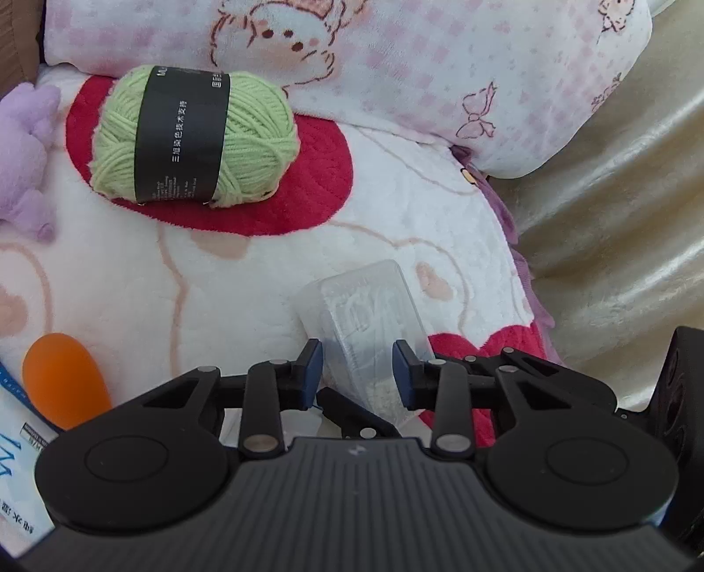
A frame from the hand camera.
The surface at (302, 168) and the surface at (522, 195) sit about 20 inches from each other.
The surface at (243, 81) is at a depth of 6 inches.
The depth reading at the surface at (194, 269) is 6 inches.
